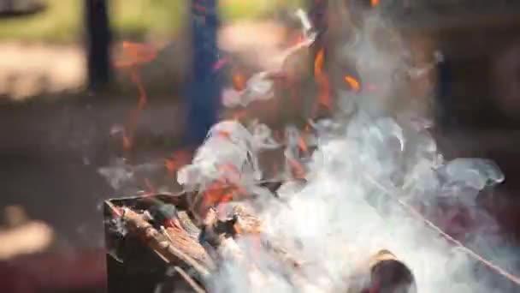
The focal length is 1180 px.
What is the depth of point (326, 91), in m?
2.143
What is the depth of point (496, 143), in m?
2.067
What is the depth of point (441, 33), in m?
2.094
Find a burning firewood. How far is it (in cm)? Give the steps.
Position in the image: (170, 243)
Edge pixels: (121, 213), (210, 268)
Apparent size = √((210 - 121)² + (268 - 213)²) = 105 px
True size ≈ 18.0 cm
Depth = focal length × true size / apparent size = 1180 × 18.0 / 105 = 202.3 cm
